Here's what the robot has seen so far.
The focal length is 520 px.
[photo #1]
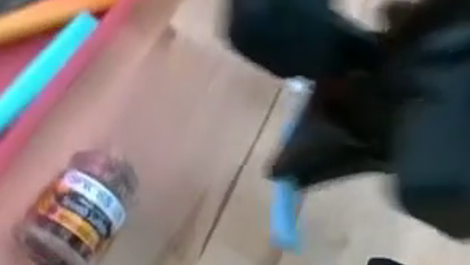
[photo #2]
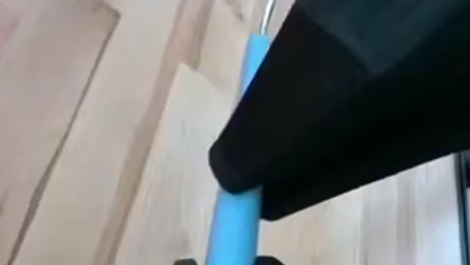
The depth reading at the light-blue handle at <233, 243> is 3.9 in.
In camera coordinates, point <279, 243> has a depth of 12.5 in.
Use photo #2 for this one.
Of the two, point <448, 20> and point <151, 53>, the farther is point <151, 53>.
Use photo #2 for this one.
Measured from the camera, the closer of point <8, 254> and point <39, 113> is point <8, 254>.
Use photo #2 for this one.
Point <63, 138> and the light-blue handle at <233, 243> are 6.4 in apart.
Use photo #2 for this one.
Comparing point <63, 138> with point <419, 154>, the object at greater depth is point <63, 138>.
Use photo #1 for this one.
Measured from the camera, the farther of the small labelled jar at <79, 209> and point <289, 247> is point <289, 247>.
